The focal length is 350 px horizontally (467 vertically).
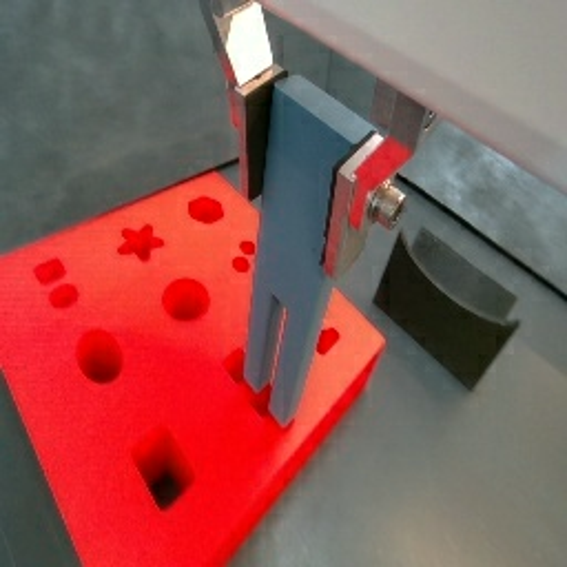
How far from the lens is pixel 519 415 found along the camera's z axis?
0.331 m

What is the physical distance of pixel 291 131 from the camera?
13.0 cm

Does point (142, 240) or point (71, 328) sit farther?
point (142, 240)

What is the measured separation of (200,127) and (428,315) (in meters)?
0.330

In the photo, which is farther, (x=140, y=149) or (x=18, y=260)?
(x=140, y=149)

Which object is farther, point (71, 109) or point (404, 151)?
point (71, 109)

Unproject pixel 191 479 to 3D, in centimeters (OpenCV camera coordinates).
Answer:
(-5.2, 8.8, 20.9)

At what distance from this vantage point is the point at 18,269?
0.260 m

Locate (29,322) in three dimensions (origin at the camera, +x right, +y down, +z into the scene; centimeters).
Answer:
(-17.0, 1.9, 23.6)

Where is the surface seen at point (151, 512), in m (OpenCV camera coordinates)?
(-0.067, 0.091, 0.184)

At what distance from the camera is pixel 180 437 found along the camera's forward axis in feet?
0.690

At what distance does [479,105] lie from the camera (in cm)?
6.4

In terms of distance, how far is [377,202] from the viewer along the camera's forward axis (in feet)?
0.352

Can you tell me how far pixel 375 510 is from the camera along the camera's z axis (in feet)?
0.839

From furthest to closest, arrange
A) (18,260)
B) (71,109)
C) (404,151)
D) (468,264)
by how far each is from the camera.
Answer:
(468,264) → (71,109) → (18,260) → (404,151)

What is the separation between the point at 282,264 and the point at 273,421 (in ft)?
0.329

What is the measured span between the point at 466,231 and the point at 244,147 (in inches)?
18.82

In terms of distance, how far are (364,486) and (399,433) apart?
5.4 centimetres

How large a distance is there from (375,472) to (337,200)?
216mm

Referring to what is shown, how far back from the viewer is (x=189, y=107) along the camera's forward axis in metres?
0.447

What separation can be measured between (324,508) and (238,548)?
66 mm

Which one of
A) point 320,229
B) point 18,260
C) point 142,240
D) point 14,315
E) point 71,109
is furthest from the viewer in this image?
point 71,109

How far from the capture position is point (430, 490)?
0.272 metres
